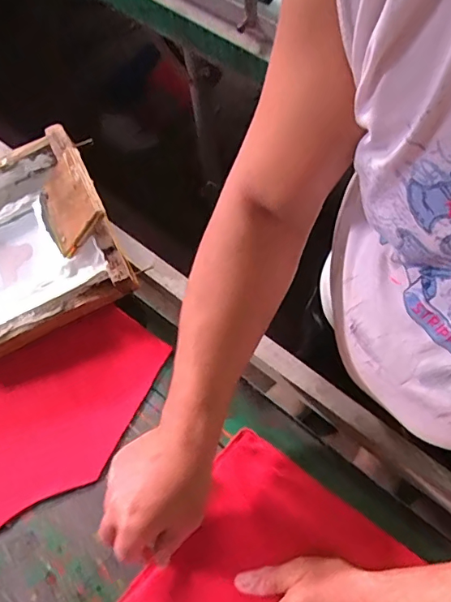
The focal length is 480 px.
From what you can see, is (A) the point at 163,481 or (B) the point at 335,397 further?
(B) the point at 335,397

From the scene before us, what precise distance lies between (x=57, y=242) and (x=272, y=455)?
1.206 feet

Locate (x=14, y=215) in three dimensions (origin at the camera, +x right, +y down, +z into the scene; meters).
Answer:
(-0.285, -0.115, 0.652)

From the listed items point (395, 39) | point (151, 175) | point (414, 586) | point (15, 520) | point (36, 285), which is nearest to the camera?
point (395, 39)

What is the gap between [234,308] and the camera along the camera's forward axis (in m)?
0.454

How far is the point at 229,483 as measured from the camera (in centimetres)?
52.6

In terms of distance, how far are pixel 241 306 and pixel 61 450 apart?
0.280 m

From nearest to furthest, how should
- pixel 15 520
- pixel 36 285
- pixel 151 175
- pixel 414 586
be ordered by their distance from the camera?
pixel 414 586 → pixel 15 520 → pixel 36 285 → pixel 151 175

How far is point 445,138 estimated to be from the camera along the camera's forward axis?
26.9 centimetres

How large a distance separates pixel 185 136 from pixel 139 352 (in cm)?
148.8

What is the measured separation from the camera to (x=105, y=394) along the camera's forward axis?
57.4 centimetres

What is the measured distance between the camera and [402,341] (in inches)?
15.58

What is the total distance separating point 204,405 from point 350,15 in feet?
1.063

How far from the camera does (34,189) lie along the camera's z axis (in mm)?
682

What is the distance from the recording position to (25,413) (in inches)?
22.70

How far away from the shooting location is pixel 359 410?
56.8 cm

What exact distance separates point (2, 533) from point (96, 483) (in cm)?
11.2

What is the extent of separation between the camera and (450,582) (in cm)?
39.5

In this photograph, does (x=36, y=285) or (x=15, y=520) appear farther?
(x=36, y=285)

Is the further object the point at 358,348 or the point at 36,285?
the point at 36,285

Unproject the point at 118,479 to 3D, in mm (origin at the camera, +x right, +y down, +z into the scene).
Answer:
(-101, 169, 456)

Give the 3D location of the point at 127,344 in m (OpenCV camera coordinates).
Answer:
(-0.121, 0.054, 0.598)

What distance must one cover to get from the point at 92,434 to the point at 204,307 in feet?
0.733
